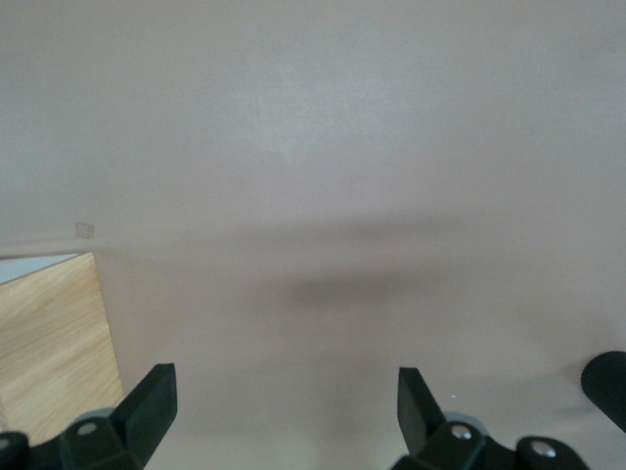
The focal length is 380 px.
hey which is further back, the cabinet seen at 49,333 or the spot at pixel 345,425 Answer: spot at pixel 345,425
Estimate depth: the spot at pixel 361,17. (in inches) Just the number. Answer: 19.5
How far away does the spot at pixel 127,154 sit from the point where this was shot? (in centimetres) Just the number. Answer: 54.2
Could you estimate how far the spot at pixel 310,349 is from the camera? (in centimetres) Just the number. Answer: 59.3
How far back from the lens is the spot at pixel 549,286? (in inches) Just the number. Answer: 22.0
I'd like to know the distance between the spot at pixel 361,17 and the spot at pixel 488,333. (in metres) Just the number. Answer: 0.490
